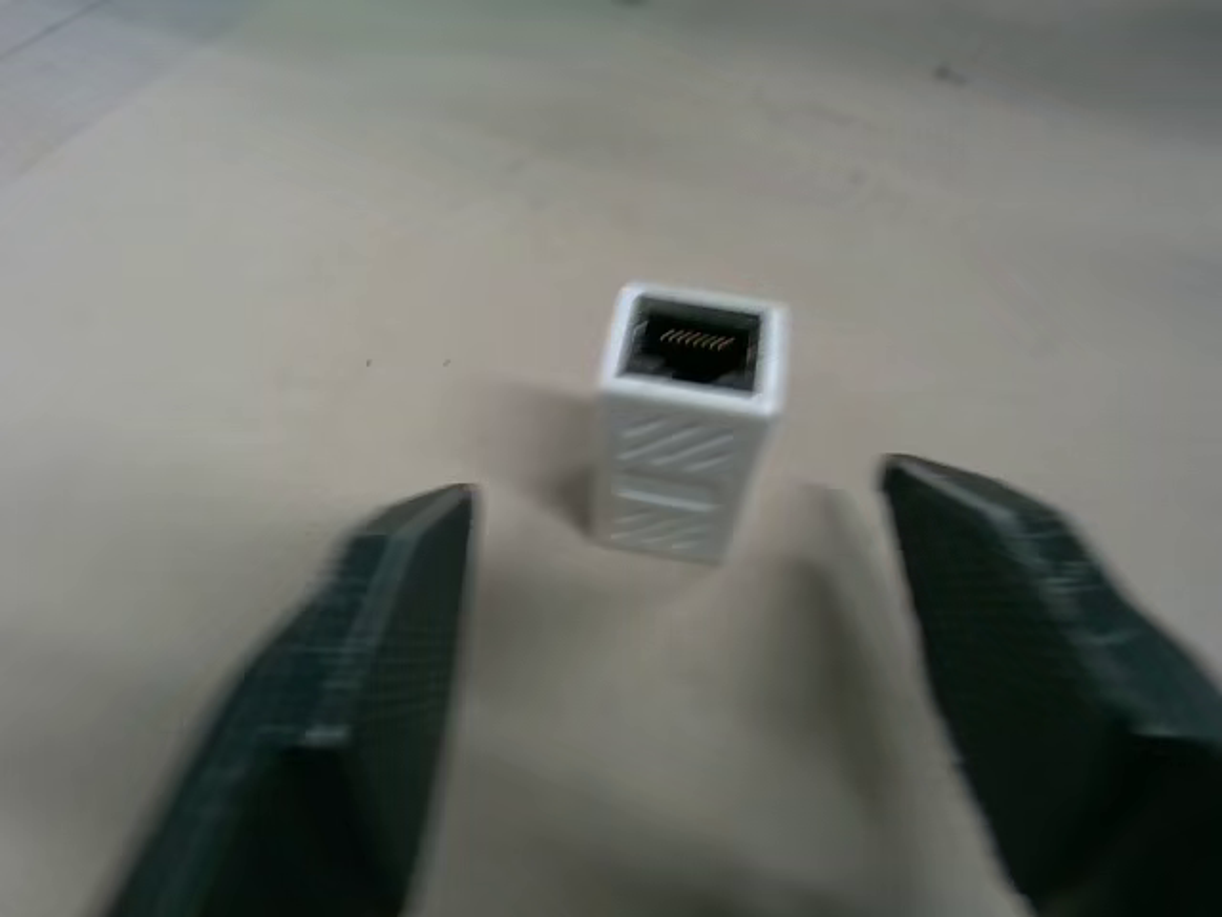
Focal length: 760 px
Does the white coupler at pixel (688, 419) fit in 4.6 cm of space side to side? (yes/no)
yes
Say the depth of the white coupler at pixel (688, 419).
8 cm
